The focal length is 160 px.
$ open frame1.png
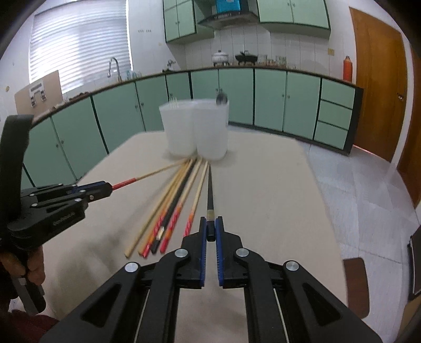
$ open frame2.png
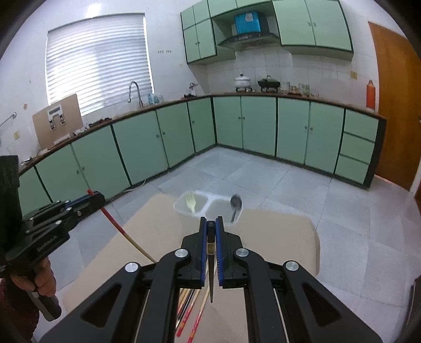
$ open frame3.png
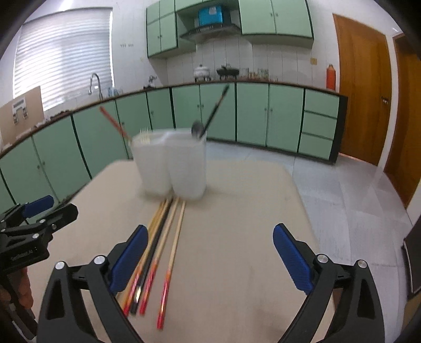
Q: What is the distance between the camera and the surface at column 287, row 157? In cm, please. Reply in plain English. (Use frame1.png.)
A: 34.6 centimeters or so.
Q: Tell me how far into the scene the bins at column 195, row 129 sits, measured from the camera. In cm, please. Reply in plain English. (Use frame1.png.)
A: Estimated at 33.0 centimeters.
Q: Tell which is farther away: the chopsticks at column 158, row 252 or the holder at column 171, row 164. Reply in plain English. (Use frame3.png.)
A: the holder
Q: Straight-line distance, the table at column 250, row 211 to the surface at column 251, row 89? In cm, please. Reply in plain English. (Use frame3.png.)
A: Estimated: 156.6 centimeters.
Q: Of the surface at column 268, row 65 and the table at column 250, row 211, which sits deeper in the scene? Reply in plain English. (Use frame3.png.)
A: The surface at column 268, row 65 sits farther back.
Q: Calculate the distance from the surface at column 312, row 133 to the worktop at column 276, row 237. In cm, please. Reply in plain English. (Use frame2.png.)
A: Around 140.7 centimeters.
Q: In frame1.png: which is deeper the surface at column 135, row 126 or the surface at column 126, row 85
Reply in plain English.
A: Probably the surface at column 135, row 126.
